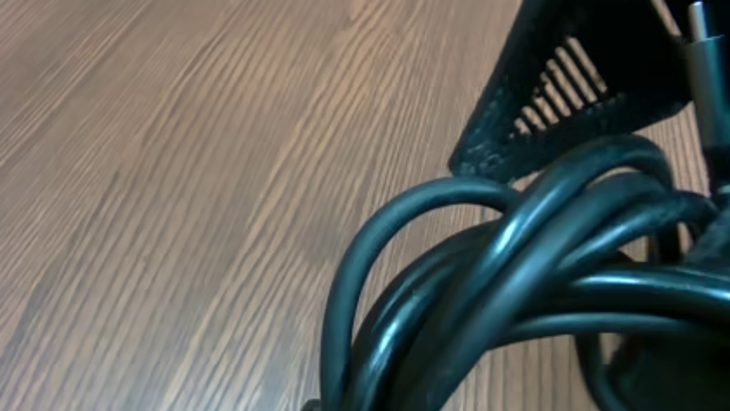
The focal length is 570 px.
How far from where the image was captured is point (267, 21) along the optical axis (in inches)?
22.62

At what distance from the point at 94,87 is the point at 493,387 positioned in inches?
16.62

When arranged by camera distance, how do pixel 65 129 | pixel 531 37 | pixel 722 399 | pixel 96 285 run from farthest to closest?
pixel 65 129 > pixel 96 285 > pixel 531 37 > pixel 722 399

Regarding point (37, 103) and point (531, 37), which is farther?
point (37, 103)

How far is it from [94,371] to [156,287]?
0.066 metres

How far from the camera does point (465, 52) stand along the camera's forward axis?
0.546m

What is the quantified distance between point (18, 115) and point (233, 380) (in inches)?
12.58

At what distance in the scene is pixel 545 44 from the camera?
16.7cm

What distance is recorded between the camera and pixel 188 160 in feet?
1.497

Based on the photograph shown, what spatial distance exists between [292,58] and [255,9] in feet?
0.294

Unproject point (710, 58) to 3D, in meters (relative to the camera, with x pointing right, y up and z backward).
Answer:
(0.096, 0.041, -0.157)

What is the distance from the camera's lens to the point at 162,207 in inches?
16.75

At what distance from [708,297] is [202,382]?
12.52 inches

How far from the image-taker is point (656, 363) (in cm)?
8.8

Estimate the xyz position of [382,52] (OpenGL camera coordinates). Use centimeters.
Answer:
(1.7, 14.5, -54.4)

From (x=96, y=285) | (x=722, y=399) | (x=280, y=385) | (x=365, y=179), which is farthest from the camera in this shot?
(x=365, y=179)

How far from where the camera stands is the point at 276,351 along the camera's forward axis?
0.354m

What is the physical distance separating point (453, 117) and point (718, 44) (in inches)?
13.23

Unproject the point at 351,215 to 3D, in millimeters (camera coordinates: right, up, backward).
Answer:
(-10, -8, -422)

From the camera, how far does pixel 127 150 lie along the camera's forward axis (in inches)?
18.21

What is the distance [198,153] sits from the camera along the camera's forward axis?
460 mm

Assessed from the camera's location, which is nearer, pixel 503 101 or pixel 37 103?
pixel 503 101

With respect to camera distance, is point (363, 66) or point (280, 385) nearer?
point (280, 385)
